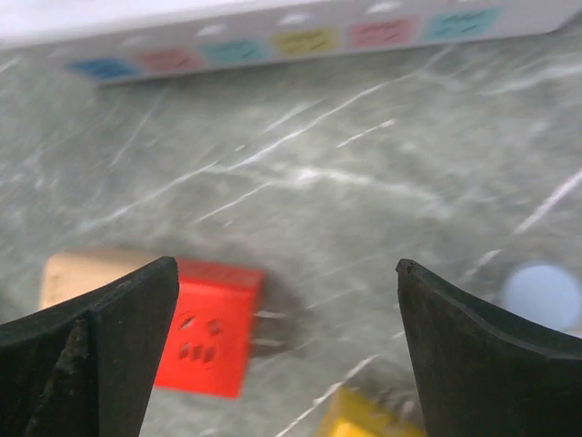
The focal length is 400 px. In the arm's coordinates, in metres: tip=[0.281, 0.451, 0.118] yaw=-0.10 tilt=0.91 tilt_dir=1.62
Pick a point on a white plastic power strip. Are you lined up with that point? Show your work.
White plastic power strip: at (115, 40)
Where the gripper would land if lowered straight down: (322, 249)
Error right in the picture ≈ -0.097 m
Error up in the picture ≈ 0.110 m
Picture right, in the arm's axes = (cos(yaw), sin(yaw)) = (cos(-0.10), sin(-0.10)) = (0.995, -0.100)
Picture up, in the arm's axes = (-sin(yaw), cos(yaw)) = (0.100, 0.995)
Move = error right · picture right + error up · picture up = -0.097 · (0.995, -0.100) + 0.110 · (0.100, 0.995) = (-0.086, 0.119) m
Goal = tip + move = (0.281, 0.451) + (-0.086, 0.119) = (0.195, 0.570) m
Length of the move = √((-0.086)² + 0.119²) = 0.147 m
Lined up (within 0.02 m)? 0.147 ≥ 0.02, so no
